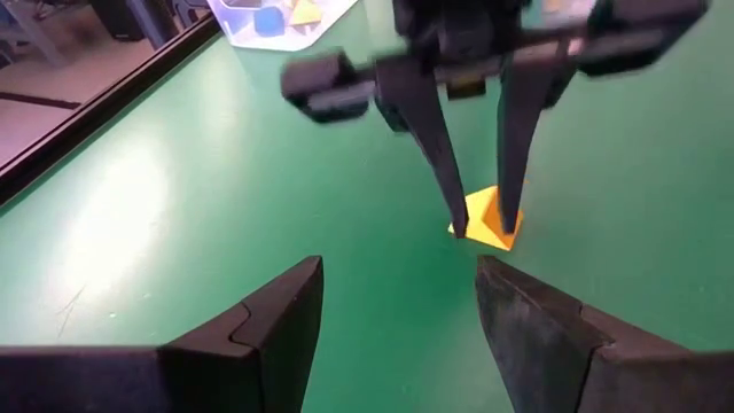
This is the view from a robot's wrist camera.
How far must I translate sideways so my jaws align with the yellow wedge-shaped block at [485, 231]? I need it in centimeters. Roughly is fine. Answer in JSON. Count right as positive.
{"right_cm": 6}
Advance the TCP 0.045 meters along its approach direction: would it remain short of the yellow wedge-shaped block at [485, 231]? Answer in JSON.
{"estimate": true}
